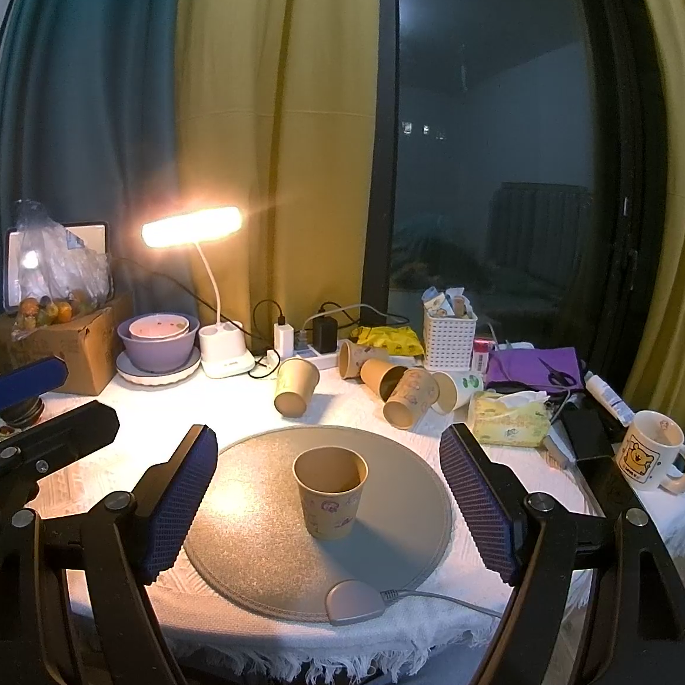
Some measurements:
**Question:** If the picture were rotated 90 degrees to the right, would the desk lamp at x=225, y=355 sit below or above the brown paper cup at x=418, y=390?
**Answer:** above

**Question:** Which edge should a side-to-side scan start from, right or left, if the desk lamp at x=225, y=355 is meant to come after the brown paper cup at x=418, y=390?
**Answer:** right

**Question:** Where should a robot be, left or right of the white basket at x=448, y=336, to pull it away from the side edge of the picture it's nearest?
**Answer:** left

